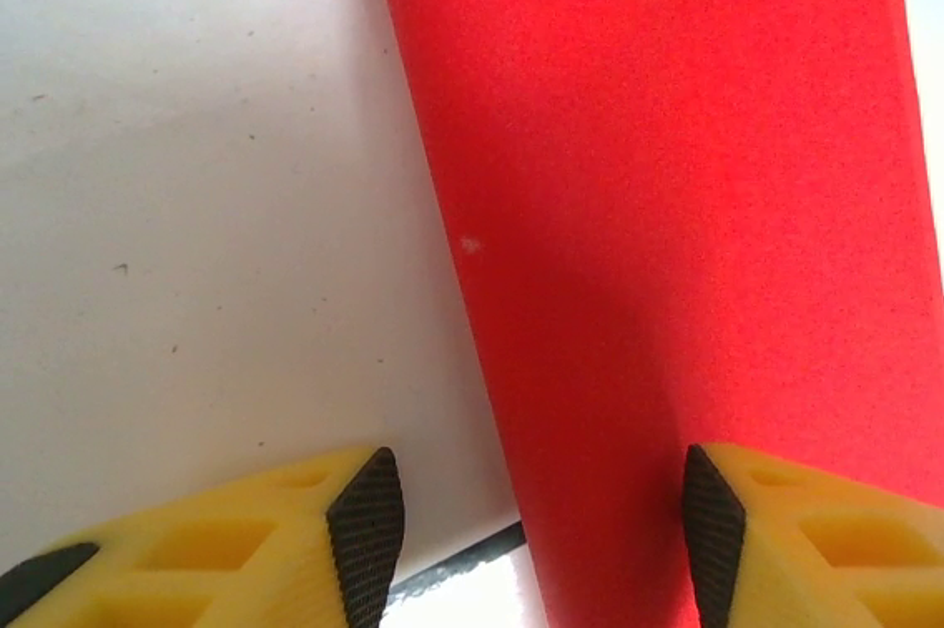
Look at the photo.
Is my end effector aligned on the red sheet at pixel [655, 42] inside 0.04 m? Return JSON.
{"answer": false}
What is the depth value of the red sheet at pixel [655, 42] in m? No need to be exact. Return JSON.
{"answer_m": 0.10}
